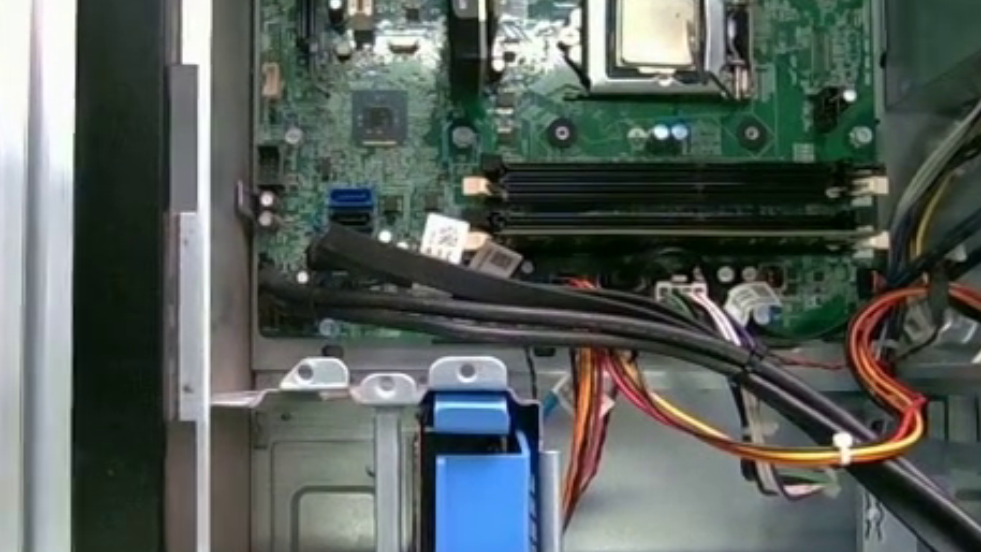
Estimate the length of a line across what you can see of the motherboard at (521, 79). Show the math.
True size ≈ 24.5 cm
Edges: (256, 79), (874, 79)
Size in pixels = 874 - 256 = 618 px
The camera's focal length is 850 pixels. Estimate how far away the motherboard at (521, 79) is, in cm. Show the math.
Distance = focal length · true size / size in pixels = 850 · 24.5 / 618 = 33.7 cm
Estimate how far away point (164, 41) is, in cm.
17.6
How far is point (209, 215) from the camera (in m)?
0.182
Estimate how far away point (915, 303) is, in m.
0.318
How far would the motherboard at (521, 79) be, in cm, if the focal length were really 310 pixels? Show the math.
Distance = focal length · true size / size in pixels = 310 · 24.5 / 618 = 12.3 cm
